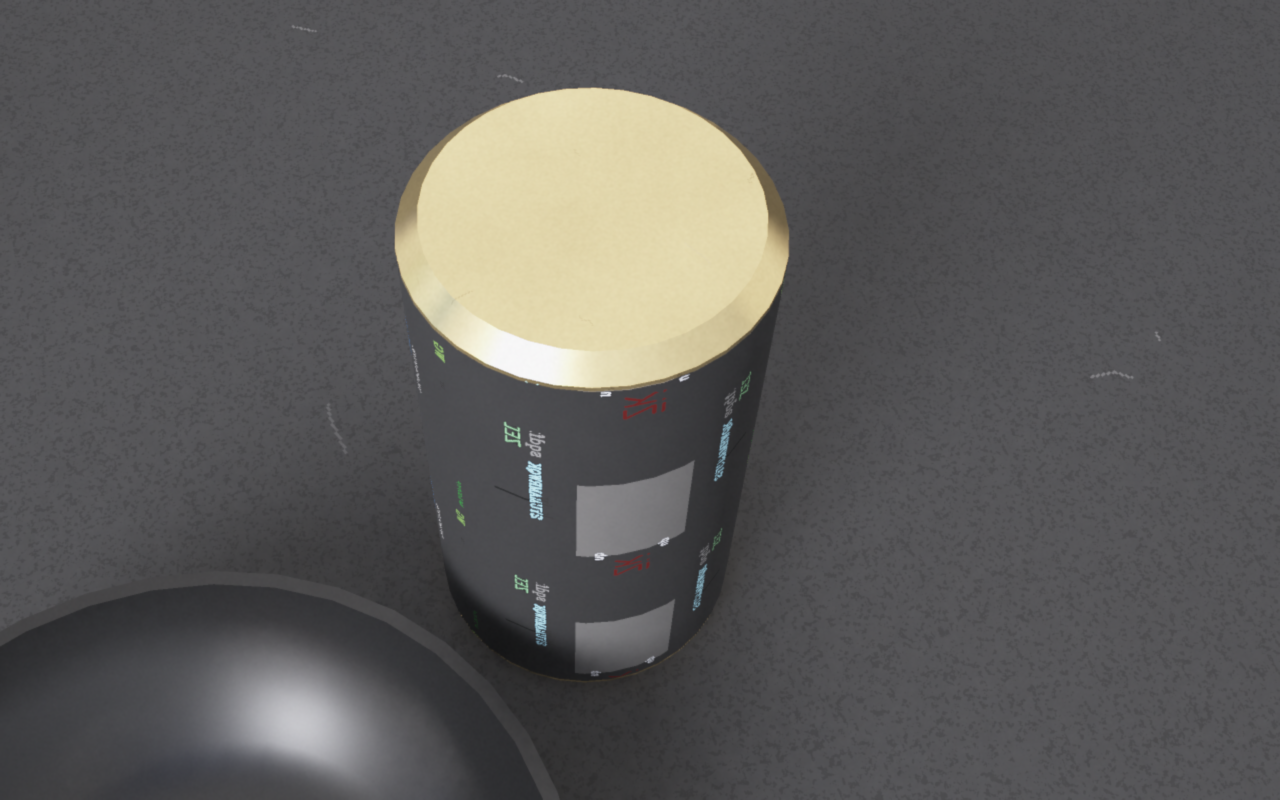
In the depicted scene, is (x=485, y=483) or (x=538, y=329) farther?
(x=485, y=483)

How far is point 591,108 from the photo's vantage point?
0.799 feet

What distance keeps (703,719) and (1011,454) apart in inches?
4.23

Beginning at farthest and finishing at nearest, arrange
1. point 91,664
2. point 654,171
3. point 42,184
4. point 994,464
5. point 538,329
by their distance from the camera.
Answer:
point 42,184 > point 994,464 > point 91,664 > point 654,171 > point 538,329

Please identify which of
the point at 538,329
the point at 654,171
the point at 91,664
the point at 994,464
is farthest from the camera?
the point at 994,464

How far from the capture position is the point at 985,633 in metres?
0.32

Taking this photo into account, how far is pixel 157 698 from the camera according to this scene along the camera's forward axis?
11.42 inches

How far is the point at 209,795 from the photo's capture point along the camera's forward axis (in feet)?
0.95

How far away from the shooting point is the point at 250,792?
0.29 meters

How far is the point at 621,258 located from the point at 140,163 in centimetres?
22.5

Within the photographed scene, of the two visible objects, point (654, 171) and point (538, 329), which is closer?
point (538, 329)

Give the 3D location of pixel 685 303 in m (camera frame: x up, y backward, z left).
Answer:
(0.015, -0.220, -0.007)

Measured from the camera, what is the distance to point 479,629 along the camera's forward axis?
30.8cm

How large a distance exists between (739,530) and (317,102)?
0.19m

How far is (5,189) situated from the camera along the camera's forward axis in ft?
1.27

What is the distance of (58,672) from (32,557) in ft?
0.17

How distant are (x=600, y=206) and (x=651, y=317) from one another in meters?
0.02

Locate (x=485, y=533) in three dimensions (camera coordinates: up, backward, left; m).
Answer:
(-0.025, -0.265, 0.029)

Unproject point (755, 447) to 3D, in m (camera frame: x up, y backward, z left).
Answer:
(-0.012, -0.350, -0.029)

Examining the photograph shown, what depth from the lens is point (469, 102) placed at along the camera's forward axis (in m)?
0.41

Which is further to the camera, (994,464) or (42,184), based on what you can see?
(42,184)

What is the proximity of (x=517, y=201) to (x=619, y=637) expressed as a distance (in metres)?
0.10

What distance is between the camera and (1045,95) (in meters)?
0.43
